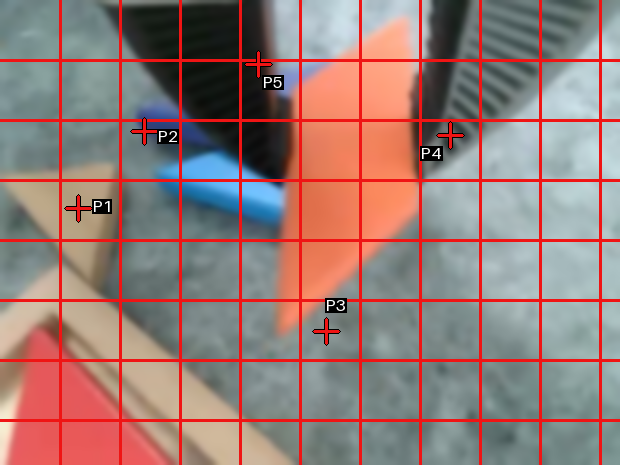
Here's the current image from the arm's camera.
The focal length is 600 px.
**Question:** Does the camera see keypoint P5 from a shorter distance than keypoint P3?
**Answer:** Yes.

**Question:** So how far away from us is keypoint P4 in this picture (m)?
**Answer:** 0.110 m.

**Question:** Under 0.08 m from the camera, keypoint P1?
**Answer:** No.

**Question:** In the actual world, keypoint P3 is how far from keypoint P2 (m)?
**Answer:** 0.084 m.

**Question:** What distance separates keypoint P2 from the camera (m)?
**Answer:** 0.181 m.

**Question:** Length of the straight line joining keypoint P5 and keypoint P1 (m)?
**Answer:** 0.082 m.

